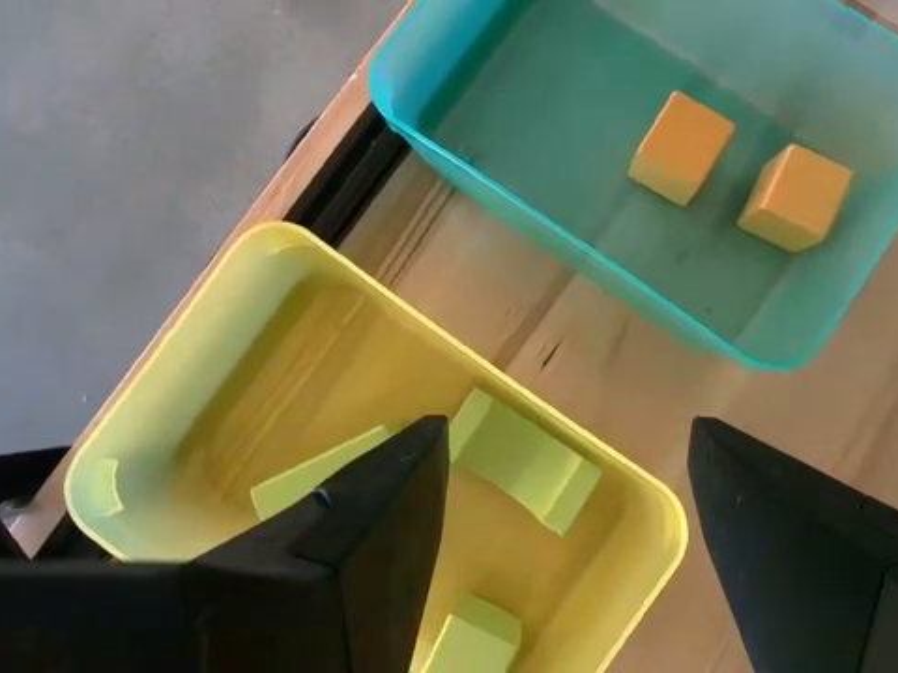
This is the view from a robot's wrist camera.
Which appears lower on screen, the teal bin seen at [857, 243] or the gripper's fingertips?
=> In the picture, the gripper's fingertips appear lower than the teal bin seen at [857, 243].
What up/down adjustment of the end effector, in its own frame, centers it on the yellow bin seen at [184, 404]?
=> The up/down move of the end effector in its own frame that lines it up with the yellow bin seen at [184, 404] is 5 cm down.
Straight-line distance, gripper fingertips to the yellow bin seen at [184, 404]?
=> Around 20 cm to the yellow bin seen at [184, 404].
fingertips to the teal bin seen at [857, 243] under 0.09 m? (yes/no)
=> No
